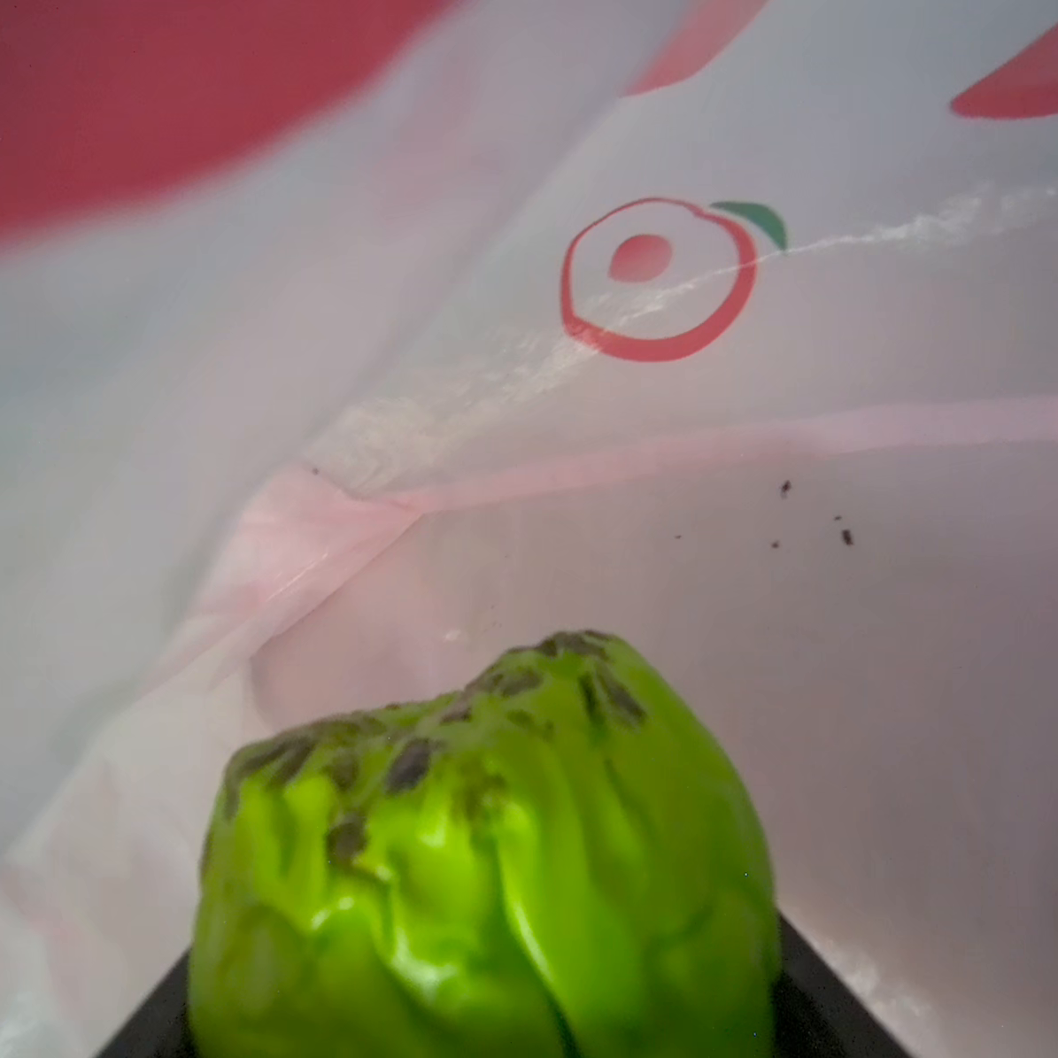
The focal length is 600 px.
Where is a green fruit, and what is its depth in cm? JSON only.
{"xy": [485, 872], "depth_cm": 5.7}
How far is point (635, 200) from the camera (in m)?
0.22
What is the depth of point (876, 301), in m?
0.18
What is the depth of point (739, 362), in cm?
18.7
